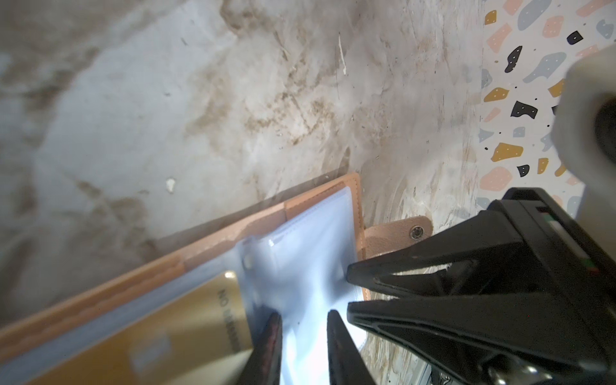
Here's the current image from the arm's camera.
Query: gripper-frame offset to the card holder located at (316, 198) in cm? Round it. Say it as you would aloud.
Result: right: one centimetre, up: four centimetres, forward: four centimetres
